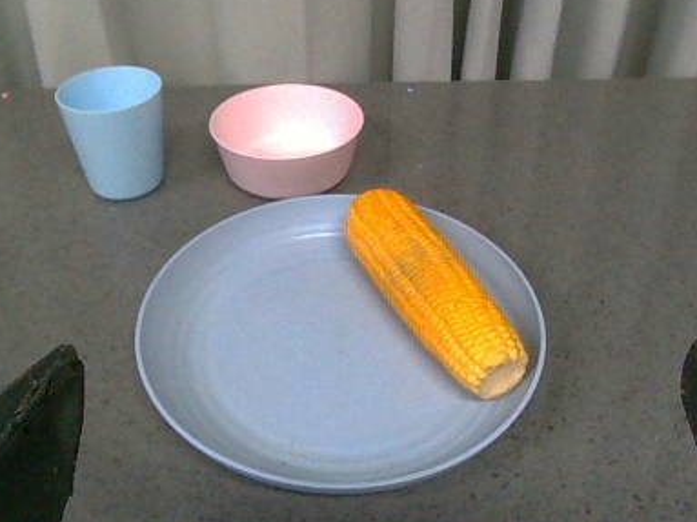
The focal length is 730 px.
Should the TCP slide left or right to align with the plate seen at (268, 364)? left
Could you tell me how far to the left or right the corn seen at (434, 288) is from the fingers in m? right 0.05
How far in front of the end effector tip, along its axis, is the corn seen at (434, 288) in m? Leave out the unit. 0.24
Question for the scene: gripper goes 0.34 m ahead in its facing direction — is the plate seen at (268, 364) still beyond it? Return a boolean. false
To aim straight at the plate seen at (268, 364), how far up or down in the end effector's frame should the gripper travel in m? down 0.21
